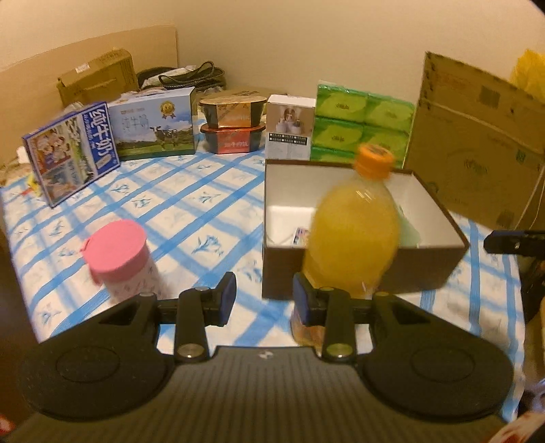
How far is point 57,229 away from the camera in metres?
0.47

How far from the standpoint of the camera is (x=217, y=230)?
0.50 m

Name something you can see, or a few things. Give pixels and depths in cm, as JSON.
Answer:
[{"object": "orange drink bottle", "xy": [354, 235], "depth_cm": 19.6}, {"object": "pink-lidded cup", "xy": [115, 252], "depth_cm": 26.8}, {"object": "brown box", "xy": [429, 269], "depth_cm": 34.1}, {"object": "large cardboard box", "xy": [476, 143], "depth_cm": 44.5}, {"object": "white carton", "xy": [289, 128], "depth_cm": 67.6}]

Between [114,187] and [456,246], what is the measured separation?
31.17 inches

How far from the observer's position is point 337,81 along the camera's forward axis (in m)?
1.07

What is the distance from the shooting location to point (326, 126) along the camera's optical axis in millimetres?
618

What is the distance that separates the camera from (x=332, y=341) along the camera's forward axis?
63 millimetres

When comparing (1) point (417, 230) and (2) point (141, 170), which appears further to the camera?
(2) point (141, 170)

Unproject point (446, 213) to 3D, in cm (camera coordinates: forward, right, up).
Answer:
(38.9, 33.7, 0.5)

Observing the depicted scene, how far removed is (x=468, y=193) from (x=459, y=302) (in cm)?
32.7

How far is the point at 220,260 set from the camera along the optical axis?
44.1 centimetres

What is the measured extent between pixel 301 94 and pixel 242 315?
1179 millimetres

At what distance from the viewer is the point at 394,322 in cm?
6.7

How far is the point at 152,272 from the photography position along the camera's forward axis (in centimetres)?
30.9

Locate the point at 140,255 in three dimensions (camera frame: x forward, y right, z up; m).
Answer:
(0.277, -0.151, -0.047)

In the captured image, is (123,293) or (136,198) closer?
(123,293)

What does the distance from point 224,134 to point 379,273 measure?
64.8 cm

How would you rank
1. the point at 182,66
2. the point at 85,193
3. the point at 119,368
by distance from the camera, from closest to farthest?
the point at 119,368
the point at 85,193
the point at 182,66
